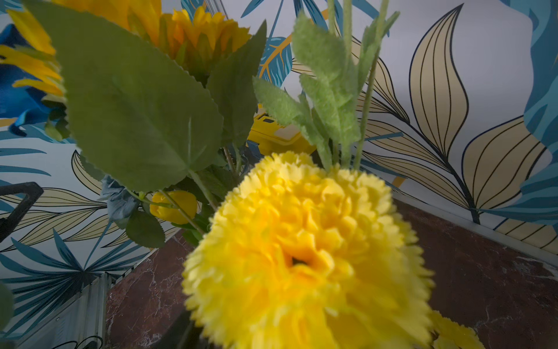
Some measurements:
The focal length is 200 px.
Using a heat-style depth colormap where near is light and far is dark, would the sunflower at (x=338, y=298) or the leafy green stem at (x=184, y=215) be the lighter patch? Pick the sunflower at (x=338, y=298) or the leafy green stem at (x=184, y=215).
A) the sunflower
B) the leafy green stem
A)
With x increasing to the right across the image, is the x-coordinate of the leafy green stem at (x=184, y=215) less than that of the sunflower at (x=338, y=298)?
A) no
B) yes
B)
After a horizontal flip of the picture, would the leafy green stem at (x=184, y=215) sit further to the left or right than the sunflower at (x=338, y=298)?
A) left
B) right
B)
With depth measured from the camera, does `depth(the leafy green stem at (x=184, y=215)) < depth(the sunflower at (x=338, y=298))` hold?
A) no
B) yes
A)
